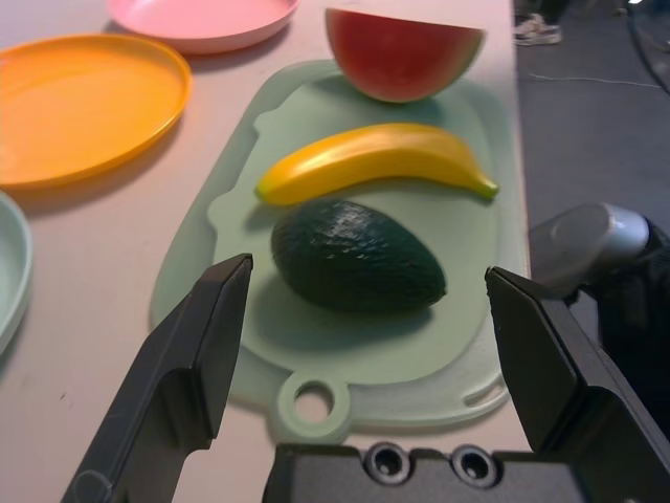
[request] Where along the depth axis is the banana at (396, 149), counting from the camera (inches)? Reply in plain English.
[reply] The z-distance from the camera to the banana at (396, 149) is 10.9in.
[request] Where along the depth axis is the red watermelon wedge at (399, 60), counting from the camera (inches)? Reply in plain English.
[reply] The z-distance from the camera to the red watermelon wedge at (399, 60) is 12.1in.
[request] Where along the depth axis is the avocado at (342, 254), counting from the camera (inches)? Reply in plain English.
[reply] The z-distance from the camera to the avocado at (342, 254) is 7.5in.
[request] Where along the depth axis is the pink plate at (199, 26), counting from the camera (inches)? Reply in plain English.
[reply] The z-distance from the camera to the pink plate at (199, 26) is 16.8in.
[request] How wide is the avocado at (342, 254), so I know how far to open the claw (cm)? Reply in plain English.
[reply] For the avocado at (342, 254), the width is 5.2cm.
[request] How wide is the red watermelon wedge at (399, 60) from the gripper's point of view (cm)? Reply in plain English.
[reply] The real-world width of the red watermelon wedge at (399, 60) is close to 5.9cm.
